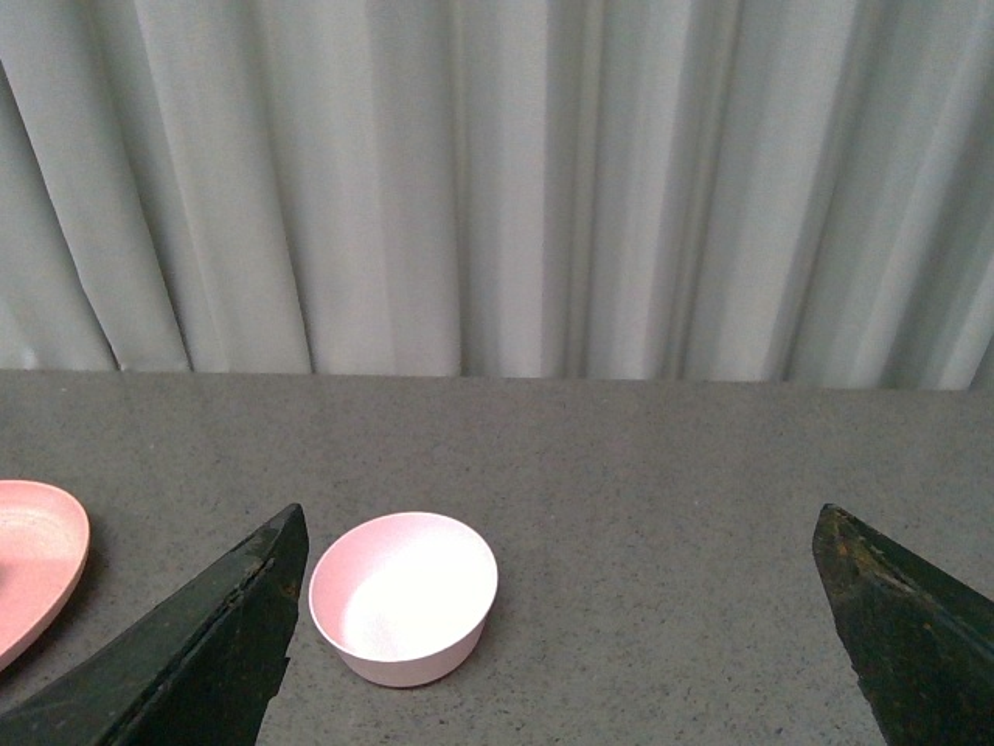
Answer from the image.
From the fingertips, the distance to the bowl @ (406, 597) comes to 373 mm.
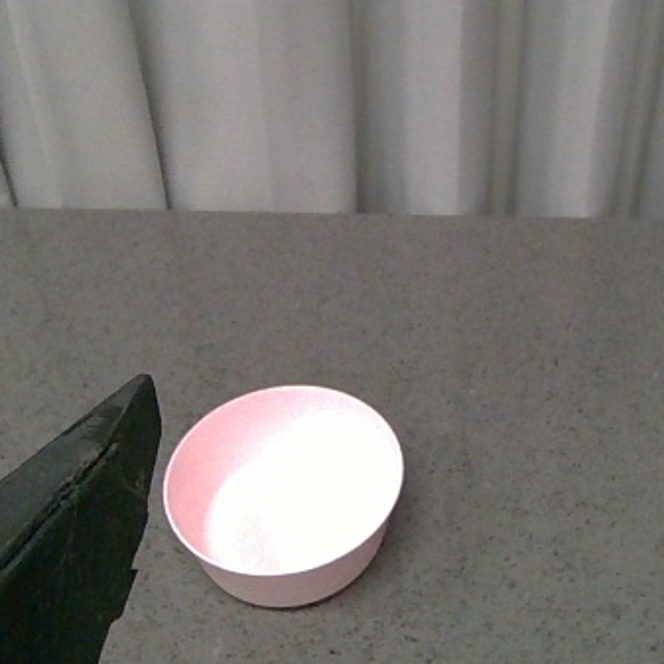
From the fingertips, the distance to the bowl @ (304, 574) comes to 297 mm.
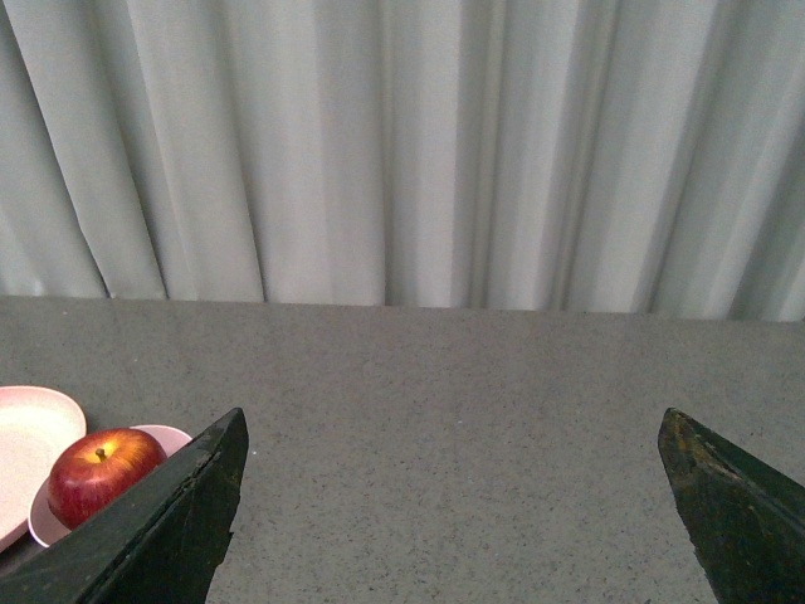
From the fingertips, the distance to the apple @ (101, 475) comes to 340 mm.
